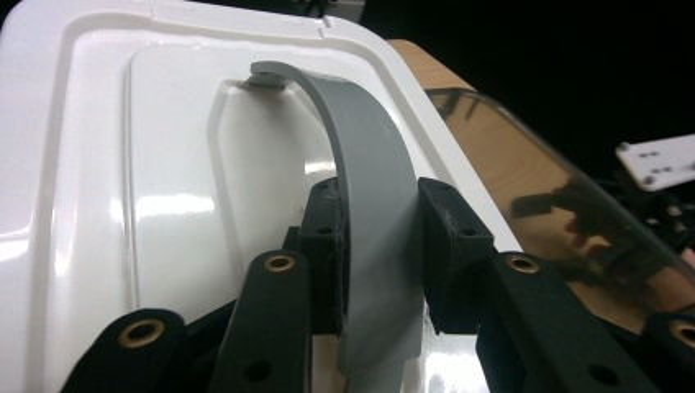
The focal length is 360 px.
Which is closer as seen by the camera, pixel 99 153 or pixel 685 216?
pixel 99 153

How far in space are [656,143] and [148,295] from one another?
14.83 inches

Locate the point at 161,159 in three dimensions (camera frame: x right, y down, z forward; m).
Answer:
(-0.075, -0.015, 0.144)

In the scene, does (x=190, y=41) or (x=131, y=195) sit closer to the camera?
(x=131, y=195)

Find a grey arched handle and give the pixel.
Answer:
(361, 189)

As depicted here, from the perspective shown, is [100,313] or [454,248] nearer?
[454,248]

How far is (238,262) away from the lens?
11.9cm

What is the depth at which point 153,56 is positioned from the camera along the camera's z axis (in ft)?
0.59

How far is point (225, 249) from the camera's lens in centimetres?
12.1

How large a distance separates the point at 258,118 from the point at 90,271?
0.10 meters

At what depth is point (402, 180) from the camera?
0.09 metres

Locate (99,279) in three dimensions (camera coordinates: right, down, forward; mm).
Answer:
(-70, 23, 99)

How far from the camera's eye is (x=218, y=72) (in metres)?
0.18

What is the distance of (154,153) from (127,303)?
7.0 cm

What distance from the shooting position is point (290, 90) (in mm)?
186

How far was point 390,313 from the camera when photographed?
8.6 cm

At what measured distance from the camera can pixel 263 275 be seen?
66 millimetres
